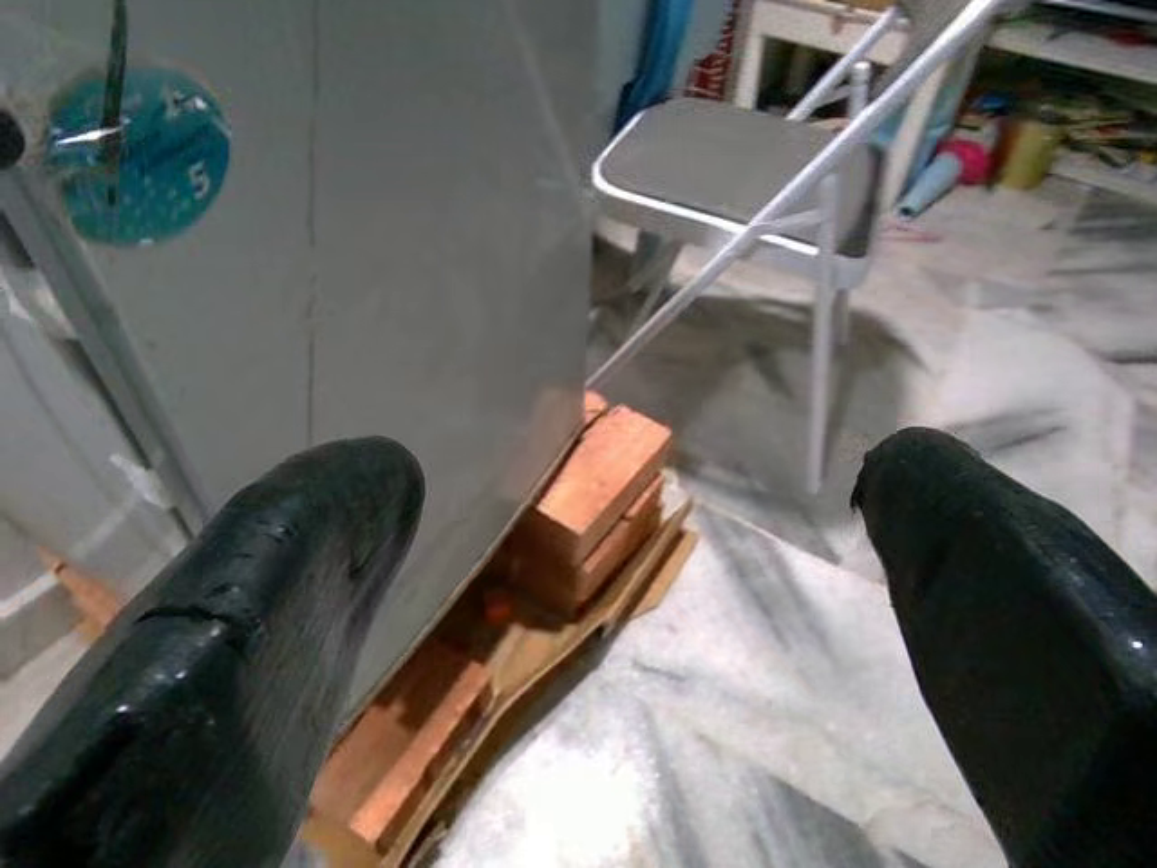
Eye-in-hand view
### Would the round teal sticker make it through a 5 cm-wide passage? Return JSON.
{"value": false}

